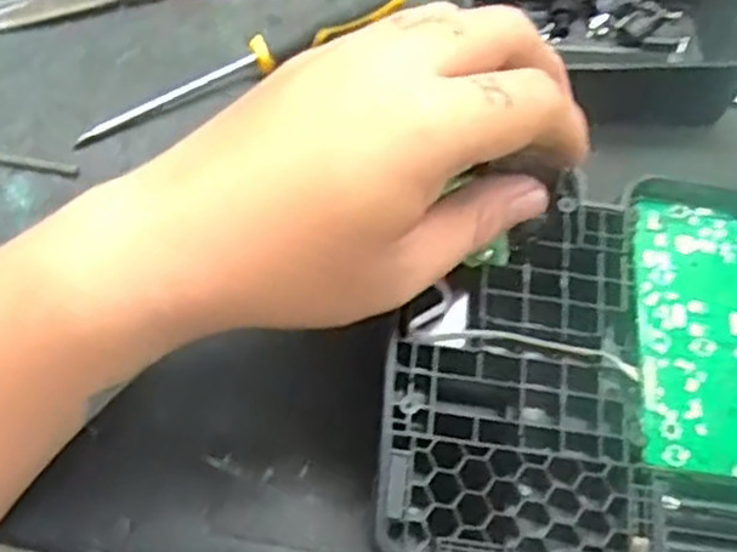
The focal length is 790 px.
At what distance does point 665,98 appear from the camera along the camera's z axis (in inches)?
14.38

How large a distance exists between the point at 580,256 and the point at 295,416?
0.413 feet

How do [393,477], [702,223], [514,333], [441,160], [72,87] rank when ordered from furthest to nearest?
[72,87]
[702,223]
[514,333]
[393,477]
[441,160]

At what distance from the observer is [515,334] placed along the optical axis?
0.293 meters

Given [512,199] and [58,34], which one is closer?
[512,199]

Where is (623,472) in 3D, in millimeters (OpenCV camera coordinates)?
(85, 67, 274)

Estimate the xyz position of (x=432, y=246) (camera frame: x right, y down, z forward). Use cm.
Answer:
(2.0, -0.9, 25.8)

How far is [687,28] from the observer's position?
412mm

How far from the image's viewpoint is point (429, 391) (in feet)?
0.920

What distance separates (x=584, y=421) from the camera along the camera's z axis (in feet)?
0.931

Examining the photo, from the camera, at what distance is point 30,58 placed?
1.269ft

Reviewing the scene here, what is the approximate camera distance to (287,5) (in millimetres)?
411

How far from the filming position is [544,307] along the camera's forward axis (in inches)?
11.72

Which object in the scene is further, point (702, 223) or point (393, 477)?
point (702, 223)

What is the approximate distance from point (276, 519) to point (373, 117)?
16.2 centimetres

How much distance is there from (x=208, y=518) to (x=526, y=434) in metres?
0.126

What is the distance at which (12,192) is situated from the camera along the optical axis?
14.18 inches

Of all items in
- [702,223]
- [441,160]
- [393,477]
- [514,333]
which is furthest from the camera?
[702,223]

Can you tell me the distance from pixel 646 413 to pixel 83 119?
0.283m

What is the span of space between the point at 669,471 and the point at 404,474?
0.301ft

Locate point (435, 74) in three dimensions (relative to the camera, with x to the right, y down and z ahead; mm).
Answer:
(19, -59, 238)

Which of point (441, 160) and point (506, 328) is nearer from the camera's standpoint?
point (441, 160)

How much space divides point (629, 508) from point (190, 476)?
0.161 meters
